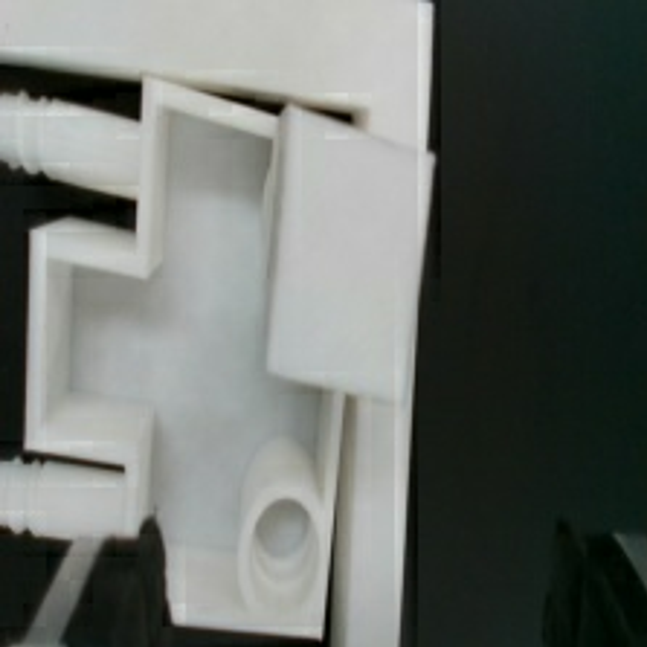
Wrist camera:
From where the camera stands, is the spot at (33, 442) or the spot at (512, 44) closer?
the spot at (33, 442)
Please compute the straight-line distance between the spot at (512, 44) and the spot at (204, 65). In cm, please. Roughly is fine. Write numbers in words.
twelve centimetres
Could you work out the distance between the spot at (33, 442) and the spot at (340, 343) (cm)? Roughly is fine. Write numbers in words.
eleven centimetres
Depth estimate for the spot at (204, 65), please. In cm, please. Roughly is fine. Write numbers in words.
fifteen centimetres
